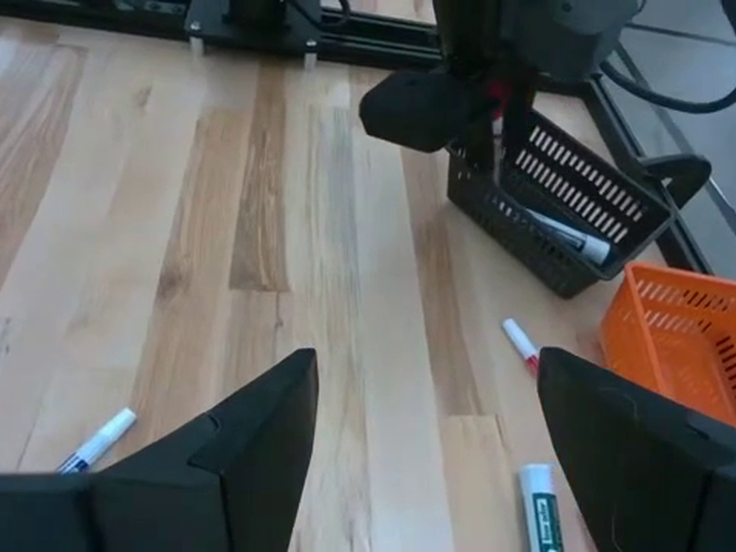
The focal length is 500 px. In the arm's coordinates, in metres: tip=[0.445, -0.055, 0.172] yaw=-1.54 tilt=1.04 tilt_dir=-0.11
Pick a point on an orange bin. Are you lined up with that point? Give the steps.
Orange bin: at (701, 344)
Where the gripper would land if lowered vertically: (318, 532)
Offset right in the picture ≈ 0.276 m
Offset up in the picture ≈ 0.137 m
Picture right, in the arm's axes = (cos(yaw), sin(yaw)) = (cos(-1.54), sin(-1.54)) = (0.031, -1.000)
Picture up, in the arm's axes = (-sin(yaw), cos(yaw)) = (1.000, 0.031)
Move = offset right × picture right + offset up × picture up = 0.276 × (0.031, -1.000) + 0.137 × (1.000, 0.031) = (0.146, -0.272) m
Goal = tip + move = (0.445, -0.055) + (0.146, -0.272) = (0.591, -0.327) m
Length of the move = √(0.146² + (-0.272)²) = 0.309 m
Lined up (within 0.02 m)? 0.309 ≥ 0.02, so no
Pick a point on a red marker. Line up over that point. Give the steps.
Red marker: at (520, 339)
Where the gripper would land if lowered vertically: (318, 532)
Offset right in the picture ≈ 0.127 m
Offset up in the picture ≈ 0.123 m
Picture right, in the arm's axes = (cos(yaw), sin(yaw)) = (cos(-1.54), sin(-1.54)) = (0.031, -1.000)
Picture up, in the arm's axes = (-sin(yaw), cos(yaw)) = (1.000, 0.031)
Move = offset right × picture right + offset up × picture up = 0.127 × (0.031, -1.000) + 0.123 × (1.000, 0.031) = (0.127, -0.123) m
Goal = tip + move = (0.445, -0.055) + (0.127, -0.123) = (0.572, -0.178) m
Length of the move = √(0.127² + (-0.123)²) = 0.177 m
Already lined up (within 0.02 m)? 0.177 ≥ 0.02, so no
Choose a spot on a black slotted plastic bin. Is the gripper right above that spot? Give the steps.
Black slotted plastic bin: at (560, 183)
Where the gripper would land if lowered vertically: (318, 532)
Offset right in the picture ≈ 0.187 m
Offset up in the picture ≈ 0.281 m
Picture right, in the arm's axes = (cos(yaw), sin(yaw)) = (cos(-1.54), sin(-1.54)) = (0.031, -1.000)
Picture up, in the arm's axes = (-sin(yaw), cos(yaw)) = (1.000, 0.031)
Move = offset right × picture right + offset up × picture up = 0.187 × (0.031, -1.000) + 0.281 × (1.000, 0.031) = (0.287, -0.178) m
Goal = tip + move = (0.445, -0.055) + (0.287, -0.178) = (0.732, -0.233) m
Length of the move = √(0.287² + (-0.178)²) = 0.338 m
Lined up (within 0.02 m)? 0.338 ≥ 0.02, so no
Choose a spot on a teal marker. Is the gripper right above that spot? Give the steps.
Teal marker: at (537, 473)
Where the gripper would land if lowered vertically: (318, 532)
Offset right in the picture ≈ 0.117 m
Offset up in the picture ≈ 0.031 m
Picture right, in the arm's axes = (cos(yaw), sin(yaw)) = (cos(-1.54), sin(-1.54)) = (0.031, -1.000)
Picture up, in the arm's axes = (-sin(yaw), cos(yaw)) = (1.000, 0.031)
Move = offset right × picture right + offset up × picture up = 0.117 × (0.031, -1.000) + 0.031 × (1.000, 0.031) = (0.035, -0.116) m
Goal = tip + move = (0.445, -0.055) + (0.035, -0.116) = (0.480, -0.171) m
Length of the move = √(0.035² + (-0.116)²) = 0.121 m
Lined up (within 0.02 m)? 0.121 ≥ 0.02, so no
